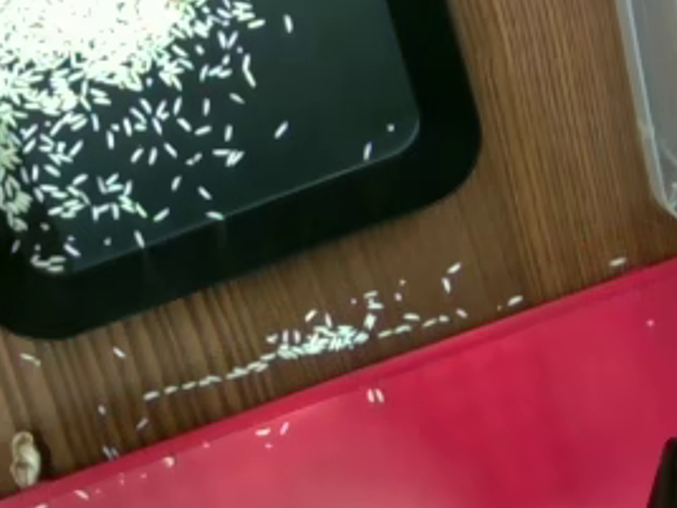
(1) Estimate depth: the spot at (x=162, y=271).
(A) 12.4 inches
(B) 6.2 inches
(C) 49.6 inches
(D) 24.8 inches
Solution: (A) 12.4 inches
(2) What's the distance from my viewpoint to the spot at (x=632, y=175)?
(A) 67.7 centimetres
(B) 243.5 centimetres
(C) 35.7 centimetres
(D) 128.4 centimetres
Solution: (C) 35.7 centimetres
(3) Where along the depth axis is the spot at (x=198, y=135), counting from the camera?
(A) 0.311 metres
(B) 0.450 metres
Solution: (A) 0.311 metres
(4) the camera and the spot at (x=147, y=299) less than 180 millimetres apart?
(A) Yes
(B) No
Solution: (B) No
